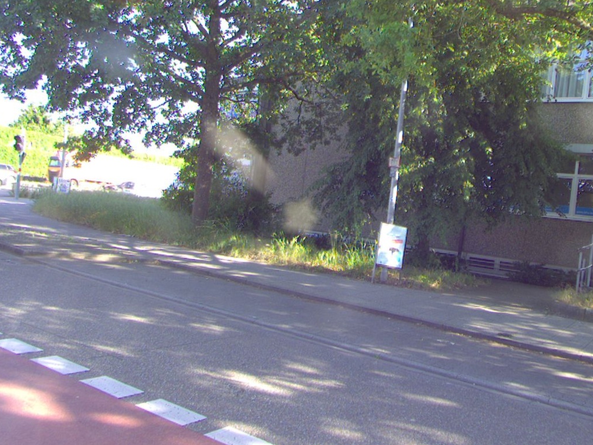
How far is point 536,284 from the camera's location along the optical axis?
16.7m

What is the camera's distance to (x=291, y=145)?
22438 mm

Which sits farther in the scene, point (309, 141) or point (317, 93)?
point (309, 141)

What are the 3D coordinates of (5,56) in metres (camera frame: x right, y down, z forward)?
(-7.34, -4.07, 15.68)

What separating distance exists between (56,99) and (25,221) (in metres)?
4.22

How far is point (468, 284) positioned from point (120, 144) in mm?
12963

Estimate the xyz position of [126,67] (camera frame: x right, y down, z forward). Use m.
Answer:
(-4.20, -3.74, 15.06)

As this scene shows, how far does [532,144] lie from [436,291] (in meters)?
5.13

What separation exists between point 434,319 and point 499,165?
23.2ft

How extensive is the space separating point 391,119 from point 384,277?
152 inches

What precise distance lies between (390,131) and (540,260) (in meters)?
8.44

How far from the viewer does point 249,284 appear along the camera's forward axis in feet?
35.4

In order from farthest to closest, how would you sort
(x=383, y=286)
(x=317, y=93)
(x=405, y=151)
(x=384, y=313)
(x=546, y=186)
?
(x=317, y=93)
(x=546, y=186)
(x=405, y=151)
(x=383, y=286)
(x=384, y=313)

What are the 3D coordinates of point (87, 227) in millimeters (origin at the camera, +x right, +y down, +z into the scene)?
(-6103, 145, 17915)

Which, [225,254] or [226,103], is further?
[226,103]

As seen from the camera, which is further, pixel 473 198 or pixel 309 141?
pixel 309 141

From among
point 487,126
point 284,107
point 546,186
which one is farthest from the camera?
point 284,107

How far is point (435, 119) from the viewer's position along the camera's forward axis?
1378 cm

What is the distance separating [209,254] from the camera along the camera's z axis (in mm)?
14394

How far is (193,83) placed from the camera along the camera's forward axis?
20393 mm

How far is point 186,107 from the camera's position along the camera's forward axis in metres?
20.7

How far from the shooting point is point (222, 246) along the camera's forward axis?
1485 centimetres

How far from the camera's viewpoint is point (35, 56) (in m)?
15.7
